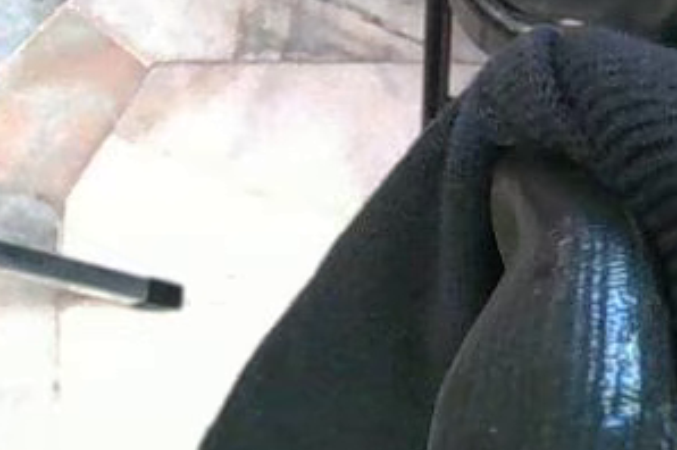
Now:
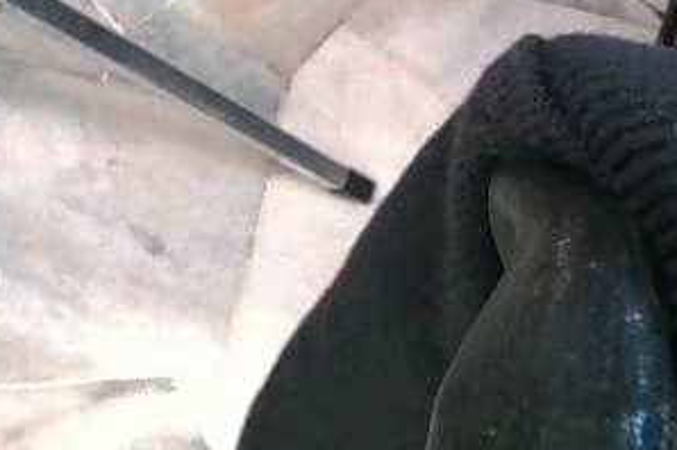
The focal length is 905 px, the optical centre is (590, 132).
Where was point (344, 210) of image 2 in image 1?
[152, 322]
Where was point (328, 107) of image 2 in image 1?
[111, 223]
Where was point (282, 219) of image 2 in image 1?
[87, 350]
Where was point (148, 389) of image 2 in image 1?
out of view
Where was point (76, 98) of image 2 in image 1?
out of view
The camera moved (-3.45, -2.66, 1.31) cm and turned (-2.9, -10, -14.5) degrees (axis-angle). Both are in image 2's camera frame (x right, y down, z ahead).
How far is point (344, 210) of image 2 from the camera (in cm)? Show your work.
Match in image 1: (152, 322)
Lens distortion: small
Corrected for the turn = (152, 322) rotated by (2.9, 10, 14.5) degrees = (309, 176)
Shift in x = 309 - 344 = -35 px
Pixels from centre = 309 - 590 = -281 px
Depth = (focal length · move right - pixels from centre · move ahead) / shift = (905 · (-3.45) - (-281) · 1.31) / (-35) = (-3122.25 - (-368.11)) / (-35) = -2754.14 / (-35) = 78.7 cm
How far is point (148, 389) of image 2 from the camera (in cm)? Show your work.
Match in image 1: out of view, so can't triangulate
Depth by eye ≈ 71.3 cm
